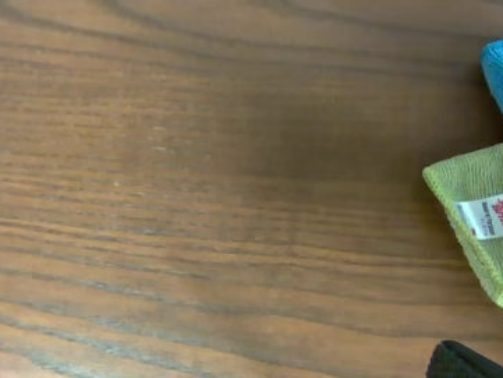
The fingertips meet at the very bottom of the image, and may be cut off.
The white tag lies roughly 200 mm from the fingertips.
